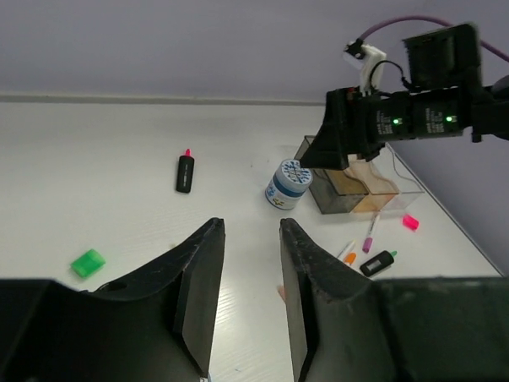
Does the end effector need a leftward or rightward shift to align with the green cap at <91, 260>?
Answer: left
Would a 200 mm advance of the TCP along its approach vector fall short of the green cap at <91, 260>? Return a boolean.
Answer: false
